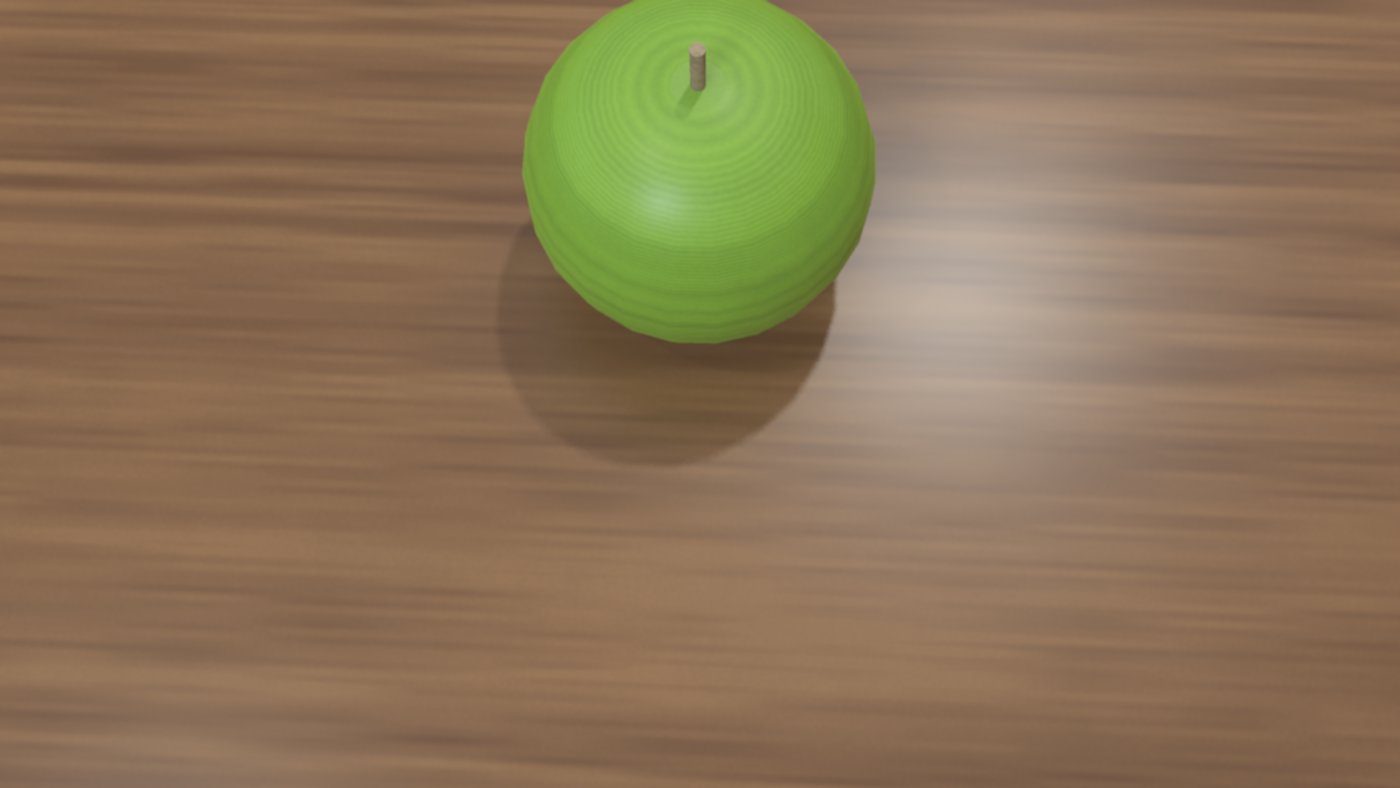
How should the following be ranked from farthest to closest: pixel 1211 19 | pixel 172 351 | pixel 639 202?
pixel 1211 19 → pixel 172 351 → pixel 639 202

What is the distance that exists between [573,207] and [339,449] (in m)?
0.07

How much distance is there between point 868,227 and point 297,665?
13.1cm

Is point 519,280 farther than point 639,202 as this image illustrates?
Yes

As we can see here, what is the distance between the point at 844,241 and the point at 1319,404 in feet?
0.32

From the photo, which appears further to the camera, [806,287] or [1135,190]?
[1135,190]

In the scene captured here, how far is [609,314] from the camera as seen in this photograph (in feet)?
0.86

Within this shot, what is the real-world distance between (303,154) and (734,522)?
0.11 m

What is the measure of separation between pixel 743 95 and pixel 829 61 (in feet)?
0.07

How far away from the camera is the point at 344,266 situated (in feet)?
0.95

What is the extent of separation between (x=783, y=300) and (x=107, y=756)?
0.14 meters

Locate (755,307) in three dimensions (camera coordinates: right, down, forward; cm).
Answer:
(0.9, -1.4, 25.2)

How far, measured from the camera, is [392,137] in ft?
0.98

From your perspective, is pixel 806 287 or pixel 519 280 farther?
pixel 519 280

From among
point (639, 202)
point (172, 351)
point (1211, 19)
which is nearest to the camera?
point (639, 202)

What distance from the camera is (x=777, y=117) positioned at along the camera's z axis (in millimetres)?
240

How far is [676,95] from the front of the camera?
23.9 cm

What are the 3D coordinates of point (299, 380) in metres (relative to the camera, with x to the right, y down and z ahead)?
(-0.074, -0.002, 0.283)

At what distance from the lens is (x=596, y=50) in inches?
9.75

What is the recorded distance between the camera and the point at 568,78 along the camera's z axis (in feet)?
0.82

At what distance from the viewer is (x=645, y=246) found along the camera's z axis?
242mm

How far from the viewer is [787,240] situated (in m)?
0.24

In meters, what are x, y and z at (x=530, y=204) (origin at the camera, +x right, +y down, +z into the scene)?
(-0.028, -0.032, 0.259)
